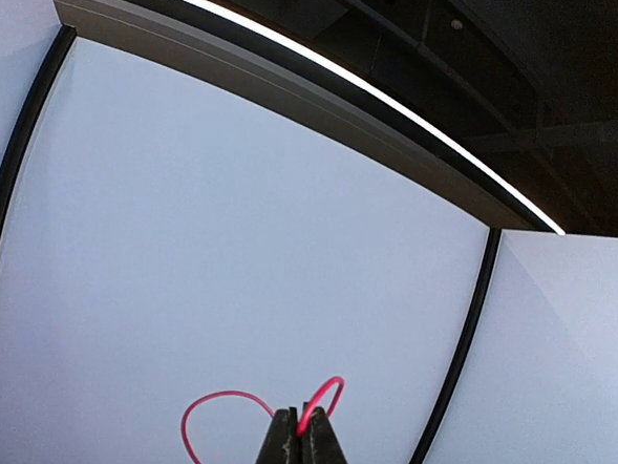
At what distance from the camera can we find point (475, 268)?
1.025 meters

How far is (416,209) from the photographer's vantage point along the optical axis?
2.915ft

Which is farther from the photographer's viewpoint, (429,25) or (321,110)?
(321,110)

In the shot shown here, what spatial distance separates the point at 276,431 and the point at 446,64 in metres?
2.571

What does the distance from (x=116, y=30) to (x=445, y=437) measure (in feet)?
11.278

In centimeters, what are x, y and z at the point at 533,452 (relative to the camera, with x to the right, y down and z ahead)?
(58.7, 56.5, 68.4)

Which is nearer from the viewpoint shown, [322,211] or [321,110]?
[322,211]

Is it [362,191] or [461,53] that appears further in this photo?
[461,53]

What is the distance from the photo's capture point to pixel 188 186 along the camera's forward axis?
634 mm

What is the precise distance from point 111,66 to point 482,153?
11.065 feet

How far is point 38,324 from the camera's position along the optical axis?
514 mm

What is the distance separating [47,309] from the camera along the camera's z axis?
0.523 meters

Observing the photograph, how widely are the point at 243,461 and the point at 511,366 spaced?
74.5cm

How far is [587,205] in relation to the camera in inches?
133.08

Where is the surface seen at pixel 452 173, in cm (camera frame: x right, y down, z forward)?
(158.4, -63.6, 372.2)

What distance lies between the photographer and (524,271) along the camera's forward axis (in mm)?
917

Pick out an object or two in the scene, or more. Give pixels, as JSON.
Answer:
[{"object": "red cable", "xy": [326, 387]}]

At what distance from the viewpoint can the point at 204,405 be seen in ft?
2.192
